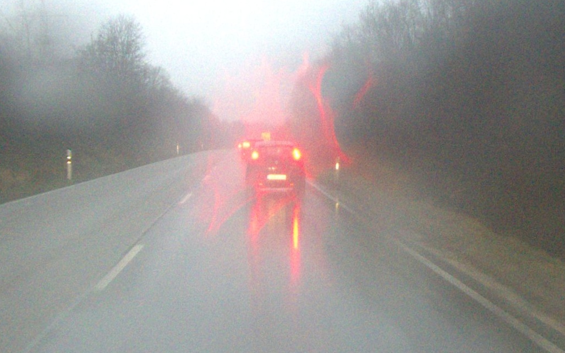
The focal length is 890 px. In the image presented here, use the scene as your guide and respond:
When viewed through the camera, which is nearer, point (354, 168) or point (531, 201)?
point (531, 201)

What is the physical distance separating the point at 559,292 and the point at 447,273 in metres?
1.54

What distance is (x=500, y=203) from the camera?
907 inches

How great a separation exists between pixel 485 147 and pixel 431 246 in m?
11.5

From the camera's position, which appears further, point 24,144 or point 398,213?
point 24,144

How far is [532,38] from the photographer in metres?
21.9

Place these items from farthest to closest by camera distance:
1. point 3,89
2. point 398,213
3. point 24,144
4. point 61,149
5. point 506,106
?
point 24,144
point 3,89
point 61,149
point 506,106
point 398,213

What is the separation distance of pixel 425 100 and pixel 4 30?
63.9 ft

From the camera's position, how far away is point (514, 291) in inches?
386

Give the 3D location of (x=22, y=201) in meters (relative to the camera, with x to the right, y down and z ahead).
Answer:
(-6.23, 0.57, 21.23)

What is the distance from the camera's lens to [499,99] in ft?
77.9

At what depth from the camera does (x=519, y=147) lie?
23.6 meters

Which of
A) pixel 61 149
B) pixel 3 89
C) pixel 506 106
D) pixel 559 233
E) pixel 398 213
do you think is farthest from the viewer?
pixel 3 89

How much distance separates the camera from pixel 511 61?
29.4 metres

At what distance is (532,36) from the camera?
21959 millimetres

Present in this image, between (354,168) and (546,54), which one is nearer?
(546,54)

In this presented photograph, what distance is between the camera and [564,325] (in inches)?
310

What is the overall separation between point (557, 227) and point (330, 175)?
34.9ft

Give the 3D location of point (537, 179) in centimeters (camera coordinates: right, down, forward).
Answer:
(695, 7, 2438)

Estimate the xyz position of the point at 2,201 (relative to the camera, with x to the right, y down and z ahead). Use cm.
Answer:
(-659, 56, 2085)

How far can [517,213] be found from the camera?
23.6 m

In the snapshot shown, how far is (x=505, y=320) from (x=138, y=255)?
5377mm

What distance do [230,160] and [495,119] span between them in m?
33.0
